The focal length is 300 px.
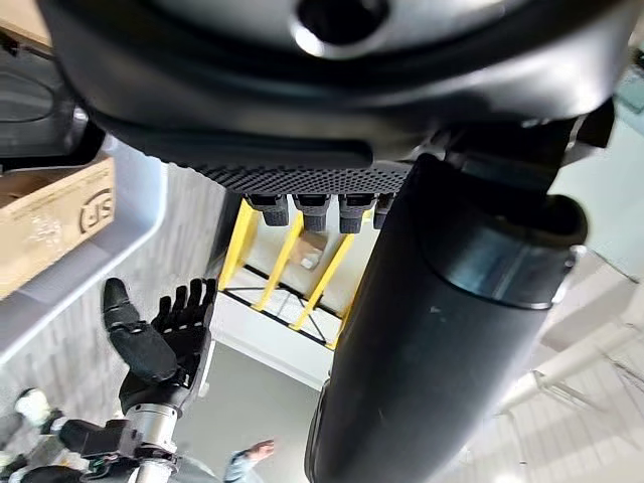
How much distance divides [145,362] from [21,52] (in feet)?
1.24

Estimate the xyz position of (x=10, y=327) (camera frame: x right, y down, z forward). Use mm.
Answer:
(-462, 105, 424)

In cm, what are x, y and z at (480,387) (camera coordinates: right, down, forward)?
(3.0, 2.8, 6.4)

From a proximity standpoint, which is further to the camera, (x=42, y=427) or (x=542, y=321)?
(x=42, y=427)

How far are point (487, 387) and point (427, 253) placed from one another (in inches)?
1.31

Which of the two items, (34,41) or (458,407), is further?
(34,41)

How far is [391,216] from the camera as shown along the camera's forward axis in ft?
0.20

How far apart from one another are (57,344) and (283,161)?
5.226 feet

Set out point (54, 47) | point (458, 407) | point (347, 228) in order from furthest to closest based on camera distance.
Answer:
point (347, 228)
point (458, 407)
point (54, 47)

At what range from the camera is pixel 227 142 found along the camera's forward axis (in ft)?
0.19

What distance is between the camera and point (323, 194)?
11.6 centimetres

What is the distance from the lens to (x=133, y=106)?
0.168 feet

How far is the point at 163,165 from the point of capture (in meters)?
0.58

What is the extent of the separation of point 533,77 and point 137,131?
65 millimetres

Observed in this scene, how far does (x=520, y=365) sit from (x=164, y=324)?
1.499ft

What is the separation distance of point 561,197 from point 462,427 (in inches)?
2.10

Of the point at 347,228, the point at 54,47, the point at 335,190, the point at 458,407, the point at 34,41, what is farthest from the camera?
the point at 34,41

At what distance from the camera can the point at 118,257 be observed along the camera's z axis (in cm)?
56.0

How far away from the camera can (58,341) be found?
1177 millimetres

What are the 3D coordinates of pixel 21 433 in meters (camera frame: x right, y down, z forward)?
(-1.201, 0.686, 1.126)

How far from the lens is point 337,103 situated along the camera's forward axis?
4.7cm

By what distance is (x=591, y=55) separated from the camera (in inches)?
1.59

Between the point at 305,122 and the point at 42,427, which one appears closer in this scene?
the point at 305,122
